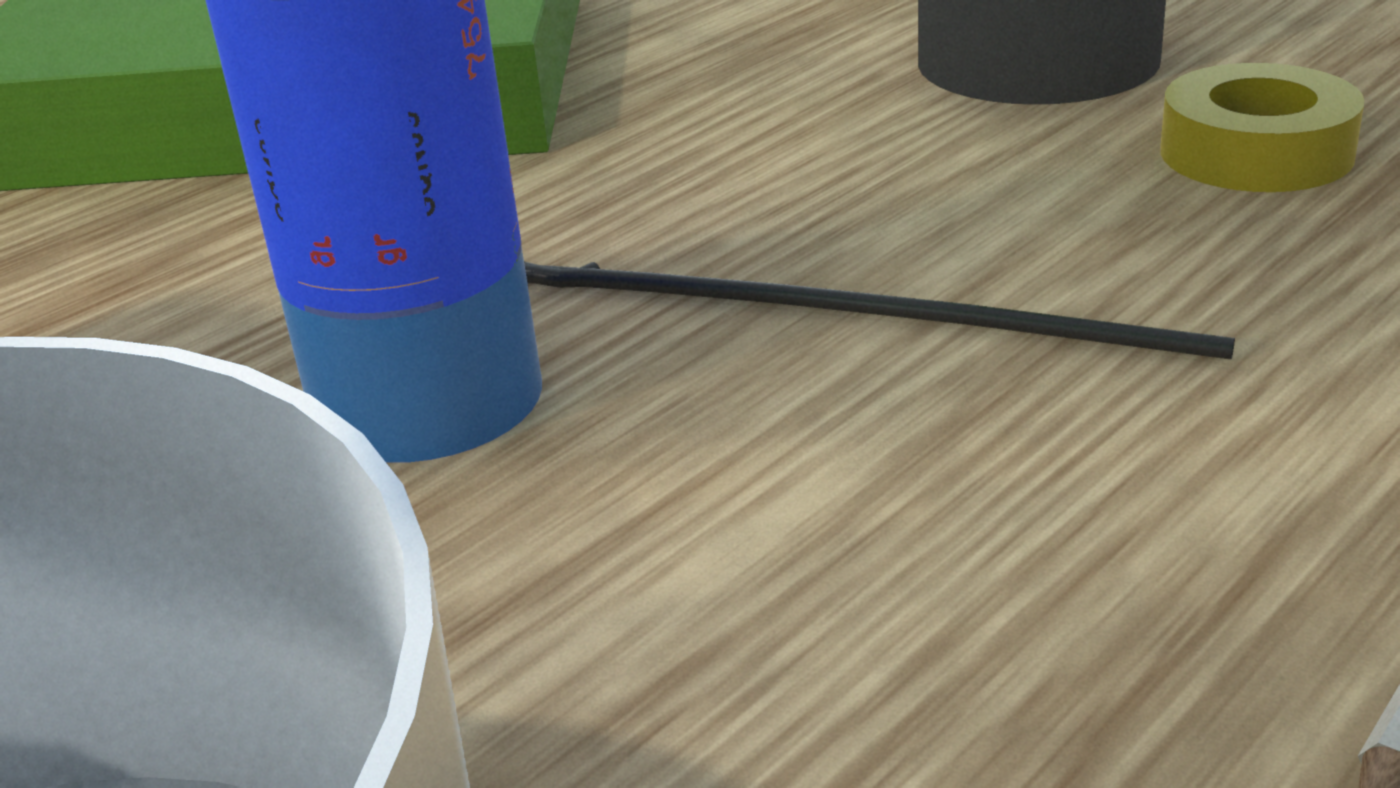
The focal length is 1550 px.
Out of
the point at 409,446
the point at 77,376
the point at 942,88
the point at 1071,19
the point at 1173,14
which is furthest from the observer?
the point at 1173,14

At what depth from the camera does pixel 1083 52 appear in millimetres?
529

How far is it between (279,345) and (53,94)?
16.1cm

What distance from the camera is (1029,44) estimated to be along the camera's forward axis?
0.528 m

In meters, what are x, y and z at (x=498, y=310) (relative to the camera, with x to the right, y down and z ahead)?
(-0.048, -0.020, 0.371)

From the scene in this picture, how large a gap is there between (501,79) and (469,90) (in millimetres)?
181

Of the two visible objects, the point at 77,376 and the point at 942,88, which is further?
the point at 942,88

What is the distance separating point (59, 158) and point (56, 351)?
328mm

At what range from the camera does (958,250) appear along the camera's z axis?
0.451 m

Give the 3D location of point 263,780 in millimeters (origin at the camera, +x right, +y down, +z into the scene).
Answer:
(-79, 70, 280)

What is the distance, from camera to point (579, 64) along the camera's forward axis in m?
0.608

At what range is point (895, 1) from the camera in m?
0.644

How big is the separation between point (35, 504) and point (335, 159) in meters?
0.110

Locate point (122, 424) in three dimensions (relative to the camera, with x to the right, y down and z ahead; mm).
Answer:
(-91, 5, 245)

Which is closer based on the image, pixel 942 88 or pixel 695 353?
pixel 695 353

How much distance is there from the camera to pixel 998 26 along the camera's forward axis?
529 millimetres

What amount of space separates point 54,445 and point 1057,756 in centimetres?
18.0

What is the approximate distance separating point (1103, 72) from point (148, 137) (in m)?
0.328

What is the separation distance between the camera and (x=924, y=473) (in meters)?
0.358

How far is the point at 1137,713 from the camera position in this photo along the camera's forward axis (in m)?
0.288

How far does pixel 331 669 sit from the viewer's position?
250mm

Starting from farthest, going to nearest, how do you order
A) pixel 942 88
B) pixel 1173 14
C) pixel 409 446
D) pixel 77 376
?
pixel 1173 14, pixel 942 88, pixel 409 446, pixel 77 376
